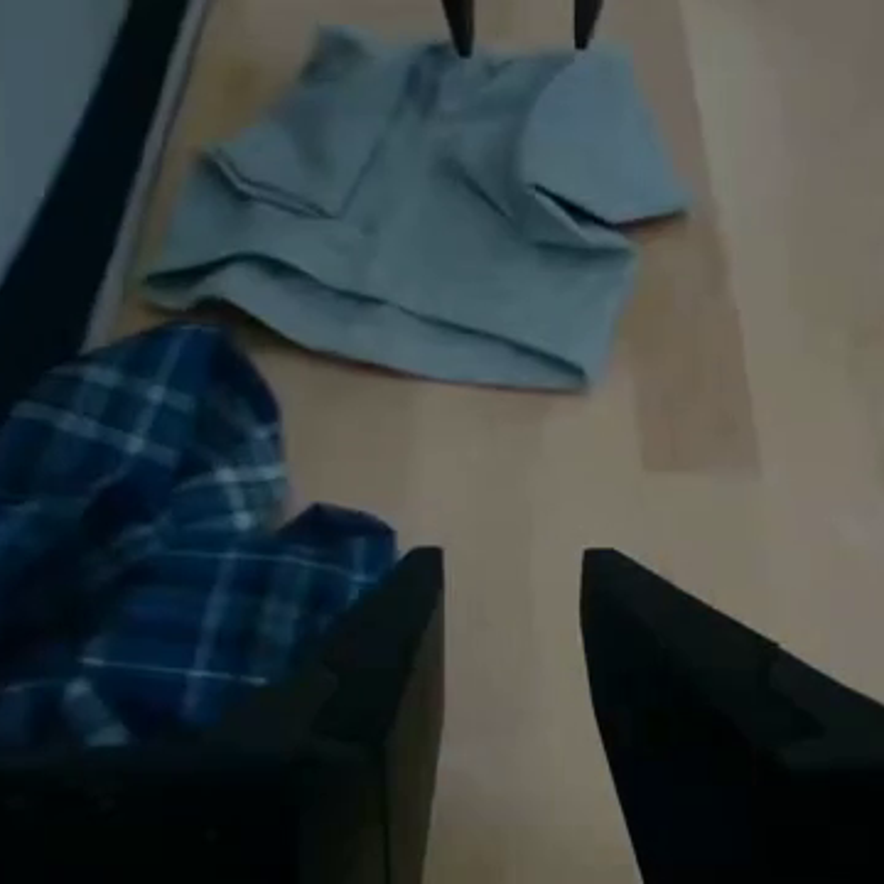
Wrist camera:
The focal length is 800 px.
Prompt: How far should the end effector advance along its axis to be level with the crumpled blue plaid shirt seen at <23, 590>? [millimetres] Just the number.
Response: 91

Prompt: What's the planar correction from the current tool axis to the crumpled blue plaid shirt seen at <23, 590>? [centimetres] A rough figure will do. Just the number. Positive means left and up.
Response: 12, -5

